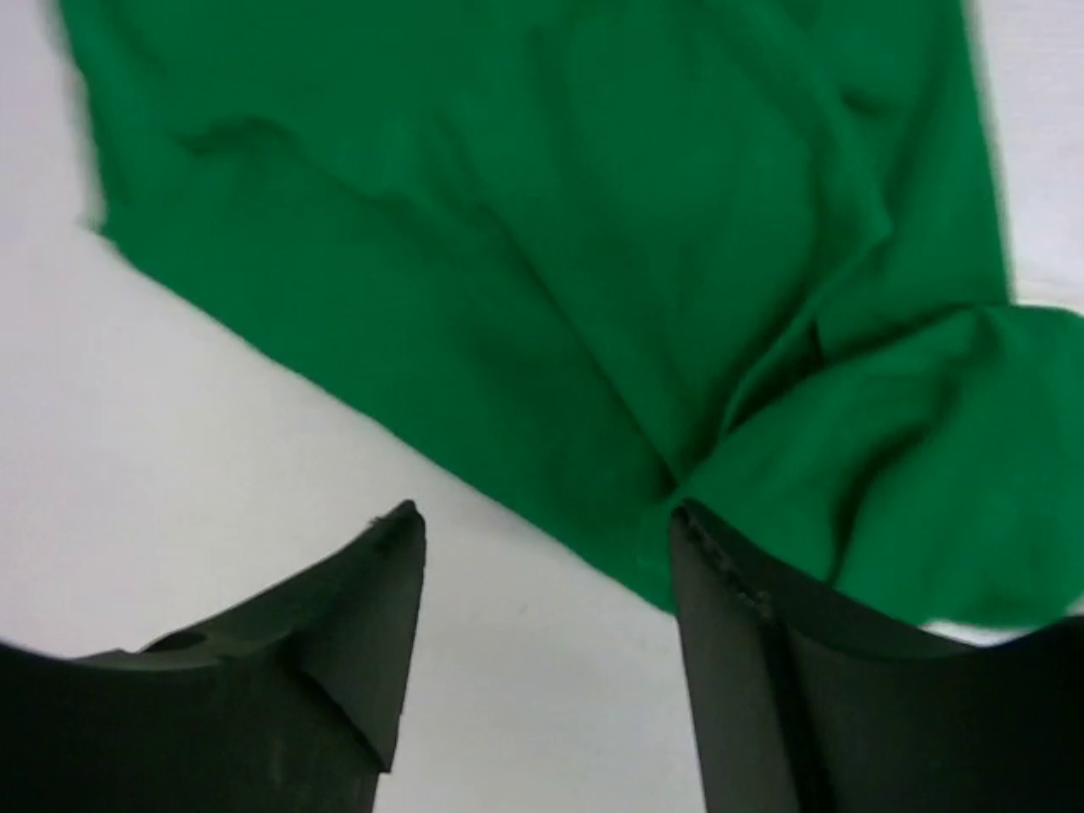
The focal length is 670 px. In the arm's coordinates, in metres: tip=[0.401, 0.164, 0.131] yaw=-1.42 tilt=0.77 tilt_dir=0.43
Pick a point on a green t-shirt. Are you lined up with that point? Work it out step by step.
Green t-shirt: pixel (634, 254)
Where the gripper would land if lowered straight down: (625, 436)
Offset right in the image ≈ 0.004 m
Offset up in the image ≈ 0.071 m
Image right, in the arm's axes = (cos(yaw), sin(yaw)) = (cos(-1.42), sin(-1.42)) = (0.150, -0.989)
Image up, in the arm's axes = (-sin(yaw), cos(yaw)) = (0.989, 0.150)
Move = offset right × image right + offset up × image up = 0.004 × (0.150, -0.989) + 0.071 × (0.989, 0.150) = (0.071, 0.007) m
New position = tip + move = (0.401, 0.164) + (0.071, 0.007) = (0.472, 0.171) m
Length of the move = √(0.071² + 0.007²) = 0.071 m
Lined up (within 0.02 m)? 0.071 ≥ 0.02, so no
